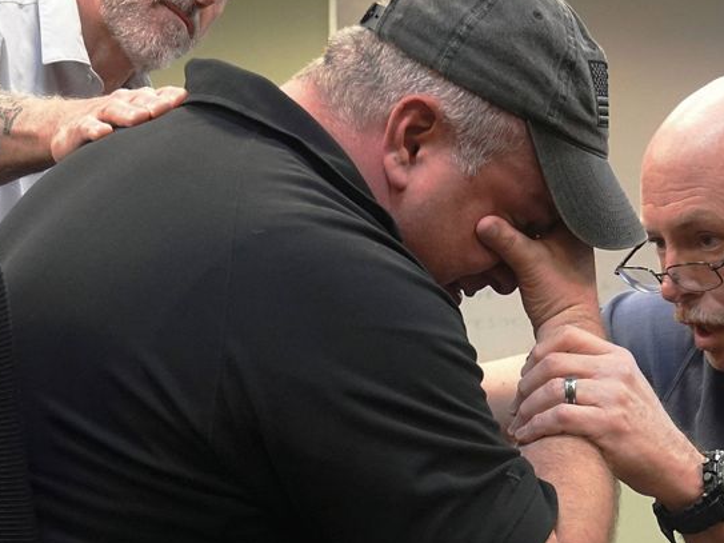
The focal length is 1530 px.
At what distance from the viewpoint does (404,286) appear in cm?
117

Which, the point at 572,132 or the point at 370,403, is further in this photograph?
the point at 572,132

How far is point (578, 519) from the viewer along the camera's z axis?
1.24 m

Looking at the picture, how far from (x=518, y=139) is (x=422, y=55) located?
0.11 meters

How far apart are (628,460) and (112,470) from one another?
0.50 m

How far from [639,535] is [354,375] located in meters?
3.32

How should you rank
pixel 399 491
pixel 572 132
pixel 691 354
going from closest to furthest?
pixel 399 491 < pixel 572 132 < pixel 691 354

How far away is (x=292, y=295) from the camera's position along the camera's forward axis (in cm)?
114

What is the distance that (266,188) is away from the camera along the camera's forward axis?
120 cm

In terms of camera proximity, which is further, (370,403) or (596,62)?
(596,62)

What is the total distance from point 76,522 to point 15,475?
0.08m

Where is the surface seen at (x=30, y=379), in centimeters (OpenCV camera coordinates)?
(-25, 8, 117)

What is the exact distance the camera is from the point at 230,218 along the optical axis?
117 cm

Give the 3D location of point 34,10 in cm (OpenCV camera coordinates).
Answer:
(-48, -38, 230)

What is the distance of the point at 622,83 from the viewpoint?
4455mm

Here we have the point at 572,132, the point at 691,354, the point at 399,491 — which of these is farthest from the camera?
the point at 691,354

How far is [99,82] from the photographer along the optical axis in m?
2.33

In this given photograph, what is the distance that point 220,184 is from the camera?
3.95 feet

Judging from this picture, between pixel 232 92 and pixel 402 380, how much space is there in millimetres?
329

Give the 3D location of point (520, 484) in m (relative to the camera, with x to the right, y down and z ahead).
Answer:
(0.12, 0.17, 1.18)

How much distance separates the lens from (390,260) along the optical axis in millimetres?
1176

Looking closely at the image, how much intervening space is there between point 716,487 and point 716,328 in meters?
0.40

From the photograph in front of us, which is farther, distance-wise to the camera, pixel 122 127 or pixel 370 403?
pixel 122 127
